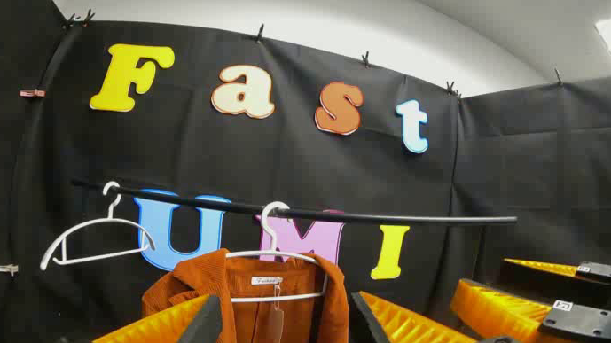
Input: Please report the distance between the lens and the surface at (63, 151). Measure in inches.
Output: 29.3
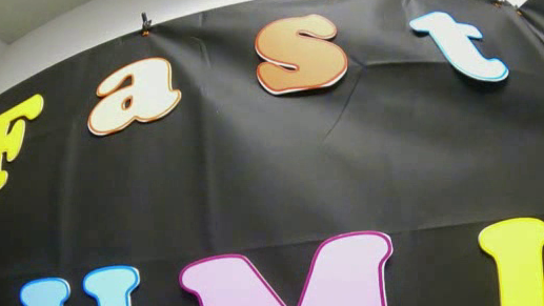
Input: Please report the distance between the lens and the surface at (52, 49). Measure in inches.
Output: 52.7
